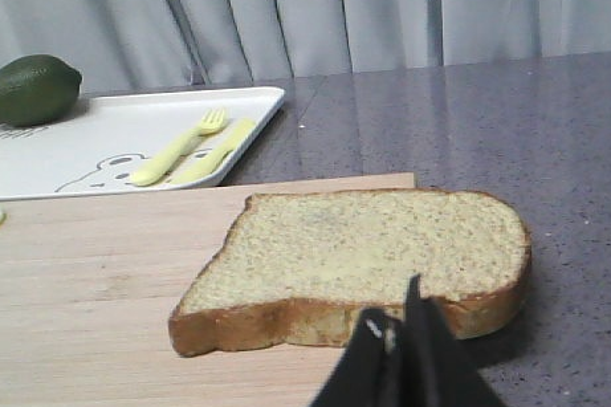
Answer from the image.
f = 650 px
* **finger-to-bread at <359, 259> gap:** 6 inches
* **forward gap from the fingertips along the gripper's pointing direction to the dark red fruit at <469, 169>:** No dark red fruit in this image
